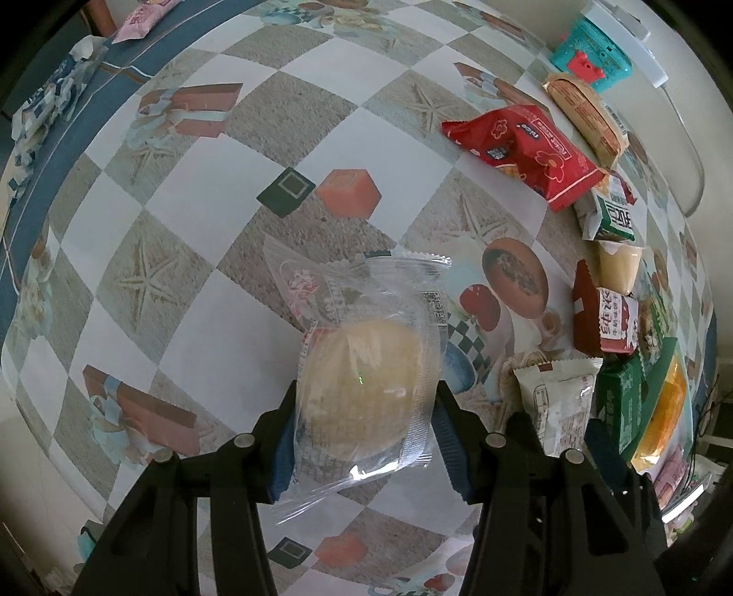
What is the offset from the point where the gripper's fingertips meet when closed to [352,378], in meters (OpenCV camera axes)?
(-0.004, -0.012, -0.032)

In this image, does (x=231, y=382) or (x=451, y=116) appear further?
(x=451, y=116)

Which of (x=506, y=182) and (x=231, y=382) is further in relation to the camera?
(x=506, y=182)

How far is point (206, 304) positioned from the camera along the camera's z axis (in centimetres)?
12.0

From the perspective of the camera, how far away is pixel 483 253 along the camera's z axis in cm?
14.0

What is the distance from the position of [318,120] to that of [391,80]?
6.3cm

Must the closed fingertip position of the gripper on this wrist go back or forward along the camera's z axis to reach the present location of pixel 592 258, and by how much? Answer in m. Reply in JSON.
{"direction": "forward", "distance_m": 0.024}

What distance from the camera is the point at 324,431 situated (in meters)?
0.097

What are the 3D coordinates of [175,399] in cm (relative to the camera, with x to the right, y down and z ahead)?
(-9.7, 4.3, 11.6)

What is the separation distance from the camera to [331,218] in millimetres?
129

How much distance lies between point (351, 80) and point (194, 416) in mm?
216

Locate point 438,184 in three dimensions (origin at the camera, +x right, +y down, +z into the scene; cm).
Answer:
(4.0, -7.1, 13.8)

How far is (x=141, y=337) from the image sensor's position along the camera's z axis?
11.4 centimetres

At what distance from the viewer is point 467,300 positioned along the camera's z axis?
0.138m

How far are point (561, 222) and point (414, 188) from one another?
0.109 meters

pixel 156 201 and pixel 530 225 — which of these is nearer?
pixel 156 201

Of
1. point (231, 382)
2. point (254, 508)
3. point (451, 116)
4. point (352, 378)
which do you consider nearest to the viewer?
point (254, 508)

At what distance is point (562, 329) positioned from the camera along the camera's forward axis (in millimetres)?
147

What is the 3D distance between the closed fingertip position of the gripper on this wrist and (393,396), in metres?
0.032

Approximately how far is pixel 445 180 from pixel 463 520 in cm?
20.3

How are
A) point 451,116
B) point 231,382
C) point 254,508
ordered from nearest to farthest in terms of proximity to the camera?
1. point 254,508
2. point 231,382
3. point 451,116

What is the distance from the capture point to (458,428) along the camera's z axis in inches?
3.31

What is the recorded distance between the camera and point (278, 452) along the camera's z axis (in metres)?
0.075

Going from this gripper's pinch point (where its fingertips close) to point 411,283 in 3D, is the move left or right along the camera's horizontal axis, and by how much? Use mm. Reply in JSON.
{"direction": "right", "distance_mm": 19}

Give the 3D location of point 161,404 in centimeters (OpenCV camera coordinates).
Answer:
(-10.7, 4.7, 11.4)

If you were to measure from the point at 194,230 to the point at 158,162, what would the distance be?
6.1cm

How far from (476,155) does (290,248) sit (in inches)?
4.83
